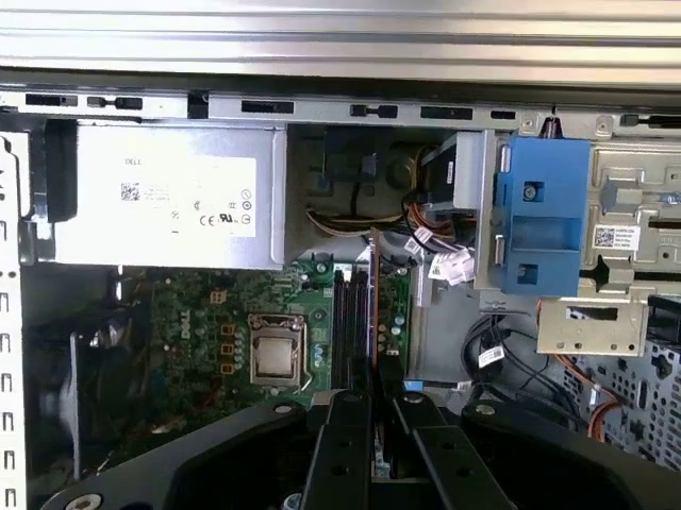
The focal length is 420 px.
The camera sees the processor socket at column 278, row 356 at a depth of 382 mm.
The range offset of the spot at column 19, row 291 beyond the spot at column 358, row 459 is 136 mm.
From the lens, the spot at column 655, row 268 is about 229 mm away.
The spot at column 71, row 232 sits 234 mm from the camera.
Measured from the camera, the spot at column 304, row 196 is 344 mm away.
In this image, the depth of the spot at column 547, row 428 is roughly 100 mm.
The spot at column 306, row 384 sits 388 mm from the camera.
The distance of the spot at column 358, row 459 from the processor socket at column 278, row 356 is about 306 mm.
